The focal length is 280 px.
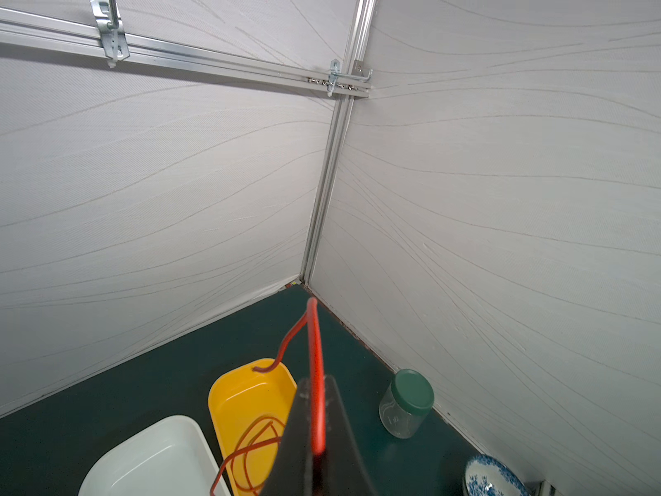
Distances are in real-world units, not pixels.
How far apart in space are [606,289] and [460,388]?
14.00 inches

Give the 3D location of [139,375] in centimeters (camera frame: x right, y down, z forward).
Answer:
(-40.7, 25.2, 57.1)

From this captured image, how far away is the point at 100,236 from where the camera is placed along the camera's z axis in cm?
44.6

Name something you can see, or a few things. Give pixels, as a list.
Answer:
- red cable (316,365)

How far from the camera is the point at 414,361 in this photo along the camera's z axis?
762mm

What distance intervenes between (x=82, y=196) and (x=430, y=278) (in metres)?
0.685

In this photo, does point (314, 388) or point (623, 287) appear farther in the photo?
point (623, 287)

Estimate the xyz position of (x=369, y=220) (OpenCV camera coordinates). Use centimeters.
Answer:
(9.9, -7.1, 74.7)

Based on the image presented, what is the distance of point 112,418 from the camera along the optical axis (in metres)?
0.501

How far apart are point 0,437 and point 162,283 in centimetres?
33.0

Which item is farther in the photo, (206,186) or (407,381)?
(407,381)

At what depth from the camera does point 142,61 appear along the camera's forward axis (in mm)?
336

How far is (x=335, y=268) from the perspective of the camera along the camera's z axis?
2.891 feet

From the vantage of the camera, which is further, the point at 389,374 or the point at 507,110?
the point at 389,374

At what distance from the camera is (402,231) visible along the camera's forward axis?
2.261 ft

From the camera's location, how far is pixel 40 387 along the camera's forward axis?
49.5cm

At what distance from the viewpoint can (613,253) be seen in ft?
1.490

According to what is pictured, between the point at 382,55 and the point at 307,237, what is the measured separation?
494mm
